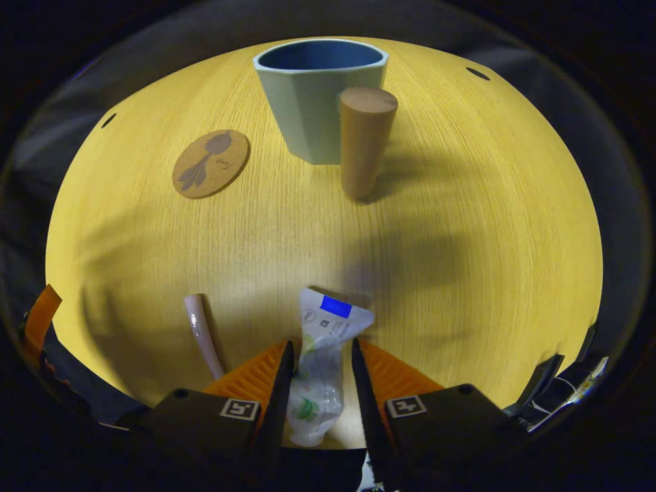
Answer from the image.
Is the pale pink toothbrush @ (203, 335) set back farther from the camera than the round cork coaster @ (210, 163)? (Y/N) N
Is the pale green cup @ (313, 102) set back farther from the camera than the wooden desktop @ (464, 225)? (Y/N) N
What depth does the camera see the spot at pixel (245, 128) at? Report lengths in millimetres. Looks like 172 mm.
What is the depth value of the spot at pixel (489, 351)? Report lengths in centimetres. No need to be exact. Roughly 13 cm from the viewpoint.
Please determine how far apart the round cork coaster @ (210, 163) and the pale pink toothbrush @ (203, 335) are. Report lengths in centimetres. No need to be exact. About 16 cm, straight-line.
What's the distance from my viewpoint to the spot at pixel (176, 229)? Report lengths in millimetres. The depth is 156 mm.
